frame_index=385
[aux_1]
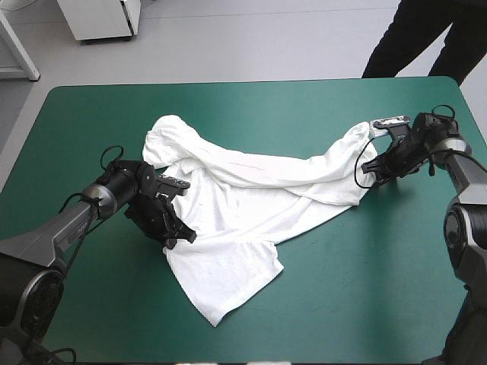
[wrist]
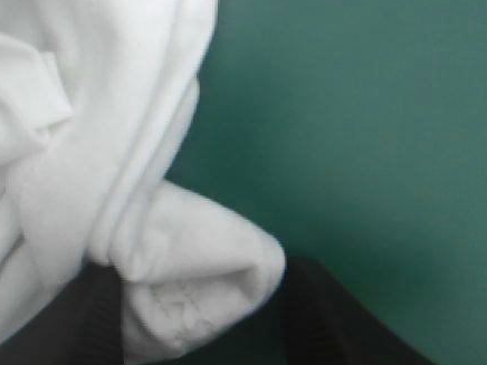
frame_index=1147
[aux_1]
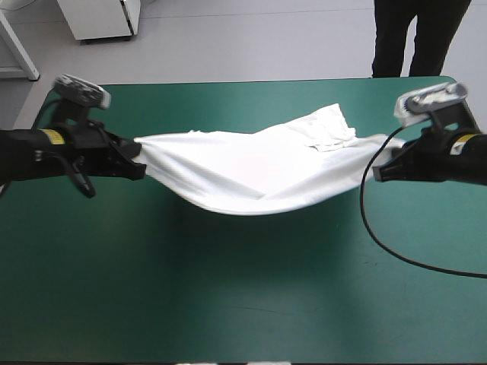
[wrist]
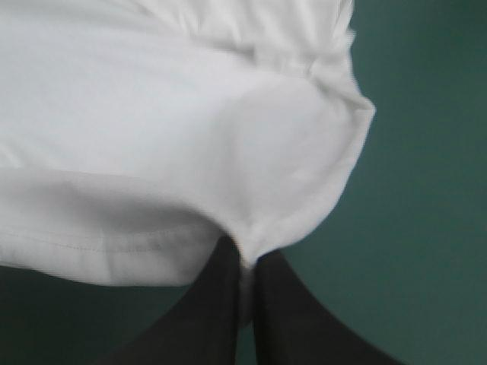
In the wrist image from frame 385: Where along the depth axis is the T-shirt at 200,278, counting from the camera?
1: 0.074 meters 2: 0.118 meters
2
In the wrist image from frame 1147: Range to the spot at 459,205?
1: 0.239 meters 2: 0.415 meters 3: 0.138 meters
2
